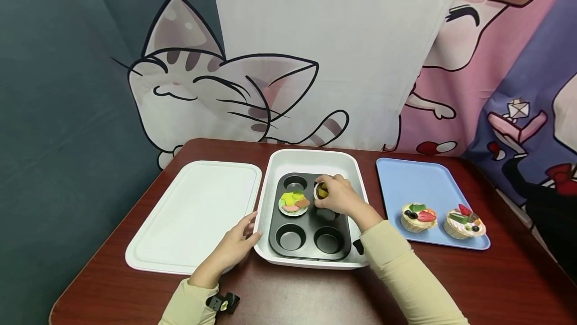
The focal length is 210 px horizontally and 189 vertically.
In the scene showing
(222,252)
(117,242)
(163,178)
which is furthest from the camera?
(163,178)

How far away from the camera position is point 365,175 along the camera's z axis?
2.178ft

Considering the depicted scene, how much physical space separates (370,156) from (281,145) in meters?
0.321

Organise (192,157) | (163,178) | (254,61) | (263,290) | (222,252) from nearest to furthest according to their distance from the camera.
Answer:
(222,252)
(263,290)
(254,61)
(163,178)
(192,157)

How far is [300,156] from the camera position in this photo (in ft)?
2.046

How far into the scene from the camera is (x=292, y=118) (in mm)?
684

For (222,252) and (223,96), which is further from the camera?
(223,96)

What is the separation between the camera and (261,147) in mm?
766

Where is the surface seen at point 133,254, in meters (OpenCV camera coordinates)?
(-0.329, 0.214, 0.444)

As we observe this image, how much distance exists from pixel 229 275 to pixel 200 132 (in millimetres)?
538

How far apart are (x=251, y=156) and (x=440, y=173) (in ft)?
1.957

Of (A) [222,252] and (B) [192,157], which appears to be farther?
(B) [192,157]

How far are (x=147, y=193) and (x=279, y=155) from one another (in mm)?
384

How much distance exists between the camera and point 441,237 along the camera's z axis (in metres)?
0.495

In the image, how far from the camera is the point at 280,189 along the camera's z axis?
0.578 m

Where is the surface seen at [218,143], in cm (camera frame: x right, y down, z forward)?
(-26.1, -8.0, 77.1)

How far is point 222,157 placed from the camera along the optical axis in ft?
2.325

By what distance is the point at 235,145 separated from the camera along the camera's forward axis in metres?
0.767

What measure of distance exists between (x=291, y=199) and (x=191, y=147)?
45.5 cm

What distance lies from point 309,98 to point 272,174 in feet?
0.899

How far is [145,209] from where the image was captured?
0.531 m

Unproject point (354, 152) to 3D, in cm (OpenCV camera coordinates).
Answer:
(23.6, -4.2, 76.7)

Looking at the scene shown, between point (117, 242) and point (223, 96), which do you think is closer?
point (117, 242)
